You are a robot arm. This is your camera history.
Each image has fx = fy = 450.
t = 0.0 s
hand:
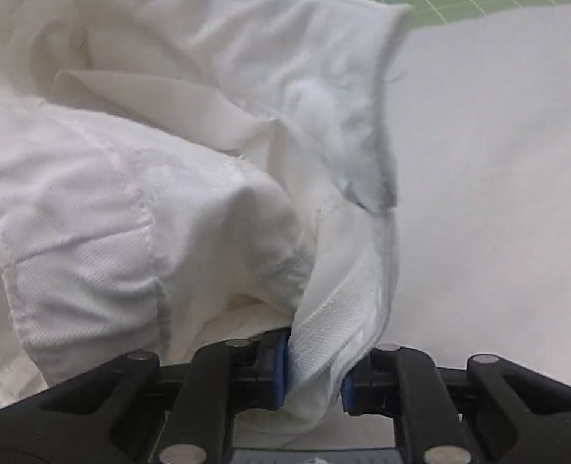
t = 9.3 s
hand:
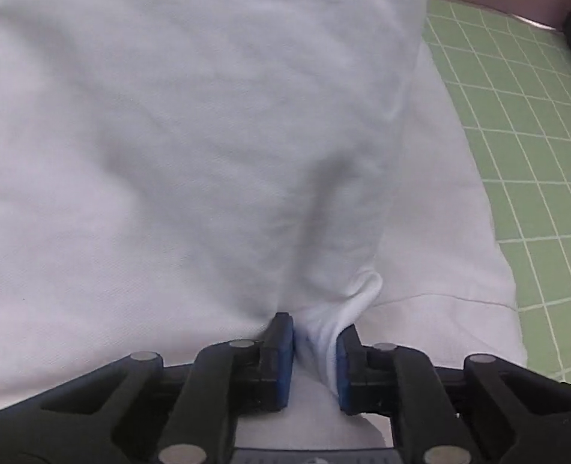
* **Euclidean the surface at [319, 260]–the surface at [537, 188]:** 20.9cm.
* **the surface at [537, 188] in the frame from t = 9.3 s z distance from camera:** 26.7cm.
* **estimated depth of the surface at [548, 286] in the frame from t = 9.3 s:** 22.8cm.
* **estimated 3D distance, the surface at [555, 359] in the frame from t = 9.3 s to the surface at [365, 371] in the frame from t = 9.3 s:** 16.8cm.
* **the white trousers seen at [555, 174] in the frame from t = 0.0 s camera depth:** 21.0cm.
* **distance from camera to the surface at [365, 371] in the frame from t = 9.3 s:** 10.0cm.
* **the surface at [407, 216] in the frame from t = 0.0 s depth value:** 22.3cm.
